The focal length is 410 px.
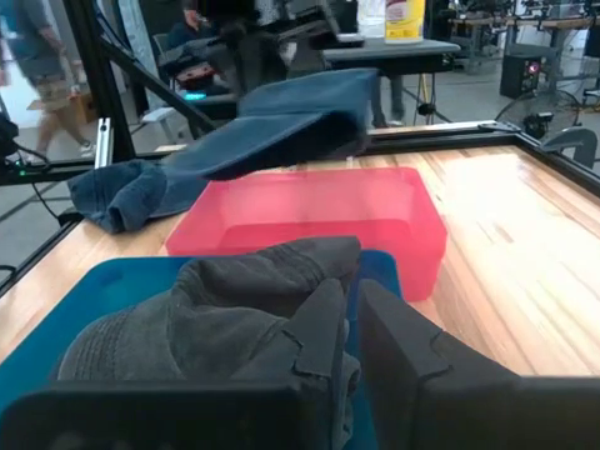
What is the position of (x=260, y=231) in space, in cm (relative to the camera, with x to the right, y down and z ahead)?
(-5.0, 0.9, 52.2)

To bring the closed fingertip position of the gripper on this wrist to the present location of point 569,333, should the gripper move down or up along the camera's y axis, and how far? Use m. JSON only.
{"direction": "down", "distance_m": 0.071}

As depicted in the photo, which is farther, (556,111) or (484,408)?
(556,111)

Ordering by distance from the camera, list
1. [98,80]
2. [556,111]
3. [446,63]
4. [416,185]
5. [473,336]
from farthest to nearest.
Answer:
1. [556,111]
2. [446,63]
3. [98,80]
4. [416,185]
5. [473,336]

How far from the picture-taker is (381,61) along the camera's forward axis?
40.49 inches

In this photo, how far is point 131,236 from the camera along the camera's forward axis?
0.55 m

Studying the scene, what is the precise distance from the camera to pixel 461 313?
1.167 ft

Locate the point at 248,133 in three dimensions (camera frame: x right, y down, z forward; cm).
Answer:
(-3.7, -6.6, 29.3)

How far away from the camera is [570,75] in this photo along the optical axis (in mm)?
3514

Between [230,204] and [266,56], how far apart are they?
206 millimetres

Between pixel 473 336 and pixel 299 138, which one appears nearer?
pixel 299 138

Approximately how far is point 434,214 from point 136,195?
0.39 metres

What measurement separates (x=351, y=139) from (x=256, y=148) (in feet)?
0.22

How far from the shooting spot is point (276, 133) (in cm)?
27.9

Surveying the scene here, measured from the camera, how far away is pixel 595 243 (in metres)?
0.43

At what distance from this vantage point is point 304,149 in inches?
11.26

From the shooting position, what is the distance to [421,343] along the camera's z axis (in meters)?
0.07

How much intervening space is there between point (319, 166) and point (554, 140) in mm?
391

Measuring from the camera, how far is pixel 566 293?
367 mm

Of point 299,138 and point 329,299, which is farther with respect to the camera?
point 299,138

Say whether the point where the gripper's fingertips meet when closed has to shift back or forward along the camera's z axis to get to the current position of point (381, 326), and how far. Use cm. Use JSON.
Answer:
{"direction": "back", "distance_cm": 2.7}

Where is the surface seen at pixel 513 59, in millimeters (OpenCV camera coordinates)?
(1919, -1490, 3548)

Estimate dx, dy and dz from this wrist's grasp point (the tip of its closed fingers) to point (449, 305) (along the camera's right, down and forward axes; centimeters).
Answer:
(12.4, 5.5, 25.8)

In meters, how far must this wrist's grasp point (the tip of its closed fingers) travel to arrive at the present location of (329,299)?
0.02

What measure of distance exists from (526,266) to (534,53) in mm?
3845

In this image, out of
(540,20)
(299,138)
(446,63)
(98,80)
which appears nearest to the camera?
(299,138)

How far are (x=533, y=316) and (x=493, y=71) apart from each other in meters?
5.37
